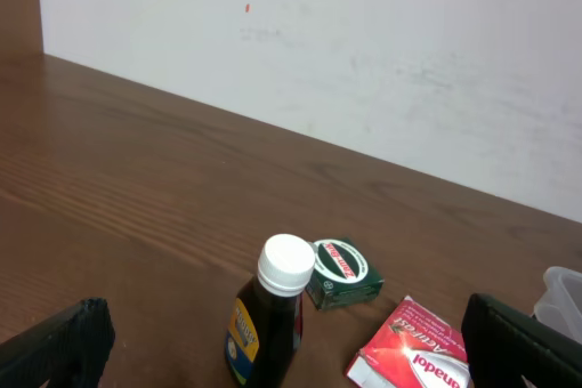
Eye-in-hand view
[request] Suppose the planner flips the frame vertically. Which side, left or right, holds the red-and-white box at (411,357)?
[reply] right
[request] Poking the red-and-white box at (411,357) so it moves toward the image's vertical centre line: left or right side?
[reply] right
